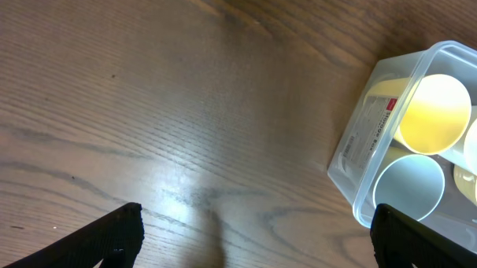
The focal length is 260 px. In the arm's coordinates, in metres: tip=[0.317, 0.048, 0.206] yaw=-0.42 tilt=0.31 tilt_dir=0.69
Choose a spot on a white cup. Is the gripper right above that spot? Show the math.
White cup: at (476, 153)
Spot straight below the gripper: (227, 123)
Error right in the picture ≈ 0.243 m
Error up in the picture ≈ -0.020 m
Picture right, in the arm's axes = (cos(yaw), sin(yaw)) = (cos(-0.42), sin(-0.42)) = (0.913, -0.408)
Picture up, in the arm's axes = (-sin(yaw), cos(yaw)) = (0.408, 0.913)
Move = error right × picture right + error up × picture up = 0.243 × (0.913, -0.408) + (-0.020) × (0.408, 0.913) = (0.214, -0.117) m
New position = tip + move = (0.317, 0.048) + (0.214, -0.117) = (0.531, -0.069) m
Length of the move = √(0.214² + (-0.117)²) = 0.244 m
Lined up (within 0.02 m)? 0.244 ≥ 0.02, so no
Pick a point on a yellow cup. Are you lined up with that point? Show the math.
Yellow cup: at (434, 122)
Spot straight below the gripper: (227, 123)
Error right in the picture ≈ 0.207 m
Error up in the picture ≈ 0.010 m
Picture right, in the arm's axes = (cos(yaw), sin(yaw)) = (cos(-0.42), sin(-0.42)) = (0.913, -0.408)
Picture up, in the arm's axes = (-sin(yaw), cos(yaw)) = (0.408, 0.913)
Move = error right × picture right + error up × picture up = 0.207 × (0.913, -0.408) + 0.010 × (0.408, 0.913) = (0.193, -0.075) m
New position = tip + move = (0.317, 0.048) + (0.193, -0.075) = (0.510, -0.027) m
Length of the move = √(0.193² + (-0.075)²) = 0.207 m
Lined up (within 0.02 m)? 0.207 ≥ 0.02, so no
